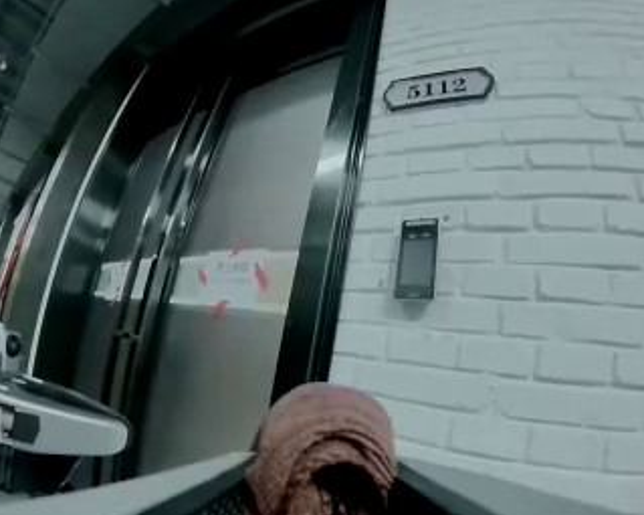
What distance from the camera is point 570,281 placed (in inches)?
16.40

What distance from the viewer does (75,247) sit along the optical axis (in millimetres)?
1677

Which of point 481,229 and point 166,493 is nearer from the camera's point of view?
point 166,493

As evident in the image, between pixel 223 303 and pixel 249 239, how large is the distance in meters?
0.245

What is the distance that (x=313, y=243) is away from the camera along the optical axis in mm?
636

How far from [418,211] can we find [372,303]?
20.9 cm

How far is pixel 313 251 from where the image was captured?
0.628 m

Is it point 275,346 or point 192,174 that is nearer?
point 275,346

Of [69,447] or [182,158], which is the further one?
[182,158]

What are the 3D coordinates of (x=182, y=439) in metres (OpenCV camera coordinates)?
(-0.490, 0.616, 0.886)

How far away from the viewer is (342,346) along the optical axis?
56.5cm

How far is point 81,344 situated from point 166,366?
970mm

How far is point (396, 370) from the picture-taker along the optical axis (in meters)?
0.499

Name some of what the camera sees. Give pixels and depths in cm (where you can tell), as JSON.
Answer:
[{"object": "small number plate", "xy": [437, 89], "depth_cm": 68.5}, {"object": "cloth", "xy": [311, 493]}]

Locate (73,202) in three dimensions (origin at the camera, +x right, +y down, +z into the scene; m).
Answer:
(-1.727, -0.430, 1.814)

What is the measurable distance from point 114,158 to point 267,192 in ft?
5.229

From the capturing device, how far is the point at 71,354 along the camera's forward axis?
1518 mm

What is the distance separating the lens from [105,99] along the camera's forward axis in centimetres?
204.9
